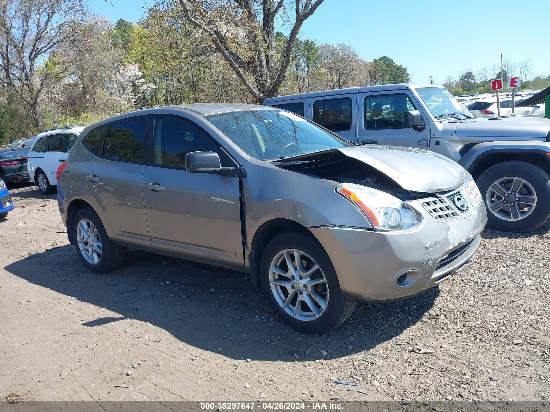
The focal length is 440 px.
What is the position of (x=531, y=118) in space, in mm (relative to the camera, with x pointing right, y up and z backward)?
(3986, 1362, -6902)

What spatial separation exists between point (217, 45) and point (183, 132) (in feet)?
36.7

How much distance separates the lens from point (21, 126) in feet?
106

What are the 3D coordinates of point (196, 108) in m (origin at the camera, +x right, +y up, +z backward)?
(-0.83, 1.02, -4.67)

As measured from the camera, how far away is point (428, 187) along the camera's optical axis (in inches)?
142

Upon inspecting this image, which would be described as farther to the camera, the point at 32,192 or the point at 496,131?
the point at 32,192

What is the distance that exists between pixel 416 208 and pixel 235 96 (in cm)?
1917

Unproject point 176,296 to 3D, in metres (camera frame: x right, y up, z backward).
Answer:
(-1.04, -0.95, -4.69)

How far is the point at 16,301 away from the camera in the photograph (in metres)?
4.95

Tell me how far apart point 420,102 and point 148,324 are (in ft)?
16.5

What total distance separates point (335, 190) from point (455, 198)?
45.1 inches

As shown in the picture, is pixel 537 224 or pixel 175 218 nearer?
pixel 175 218

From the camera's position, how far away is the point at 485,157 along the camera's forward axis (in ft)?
19.9

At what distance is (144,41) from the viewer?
1382 inches

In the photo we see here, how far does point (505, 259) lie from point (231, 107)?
347cm

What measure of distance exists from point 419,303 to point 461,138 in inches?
129

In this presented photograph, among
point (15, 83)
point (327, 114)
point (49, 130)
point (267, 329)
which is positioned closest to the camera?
point (267, 329)

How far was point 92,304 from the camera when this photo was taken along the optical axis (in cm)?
468

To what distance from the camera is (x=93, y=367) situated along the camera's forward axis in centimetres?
346

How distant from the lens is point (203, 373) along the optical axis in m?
3.24

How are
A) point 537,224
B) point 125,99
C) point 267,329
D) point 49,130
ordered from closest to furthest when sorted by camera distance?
1. point 267,329
2. point 537,224
3. point 49,130
4. point 125,99

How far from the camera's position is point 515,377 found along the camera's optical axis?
289 centimetres

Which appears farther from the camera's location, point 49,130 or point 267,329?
point 49,130
